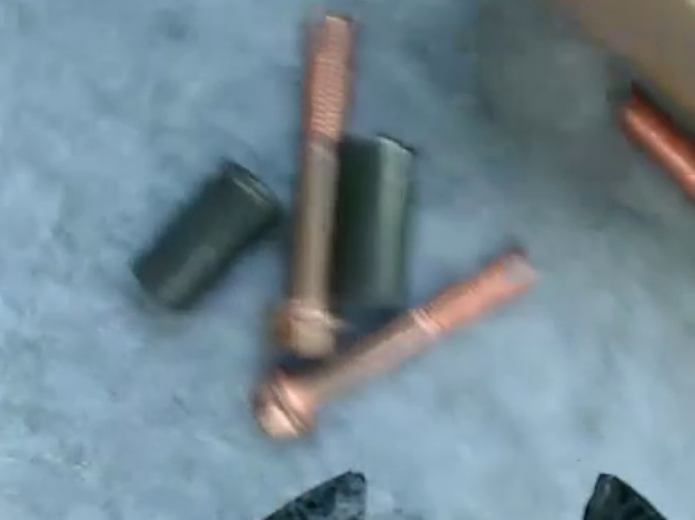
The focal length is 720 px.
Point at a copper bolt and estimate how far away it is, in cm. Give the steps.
Position in the image: (287, 399)
Edges: (258, 422), (522, 253)
Size in the image = √((522 − 258)² + (422 − 253)²) = 313 px
Actual size ≈ 7.7 cm
Depth = focal length × actual size / size in the image = 720 × 7.7 / 313 = 17.7 cm
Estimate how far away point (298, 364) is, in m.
0.180
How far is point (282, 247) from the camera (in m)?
0.174
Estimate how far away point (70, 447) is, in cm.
18.7
